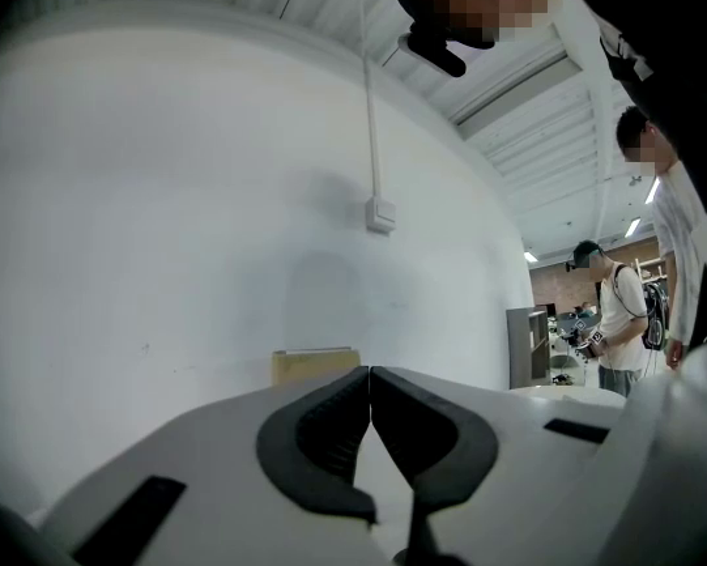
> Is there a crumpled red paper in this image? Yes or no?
no
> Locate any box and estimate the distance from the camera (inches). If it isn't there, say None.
(315, 366), 13.3 inches
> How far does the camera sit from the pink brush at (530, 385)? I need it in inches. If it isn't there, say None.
None
